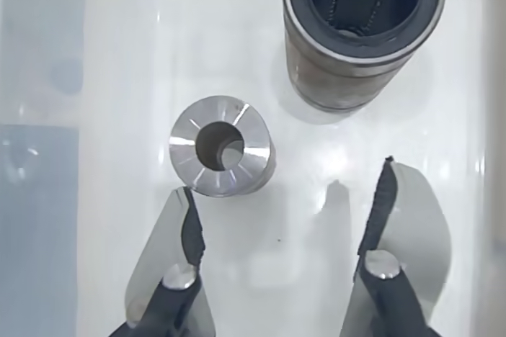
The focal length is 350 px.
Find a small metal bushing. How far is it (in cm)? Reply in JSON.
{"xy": [222, 153], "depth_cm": 14.1}
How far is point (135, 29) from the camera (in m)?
0.18
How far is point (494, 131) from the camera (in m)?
0.17
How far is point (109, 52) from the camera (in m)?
0.18
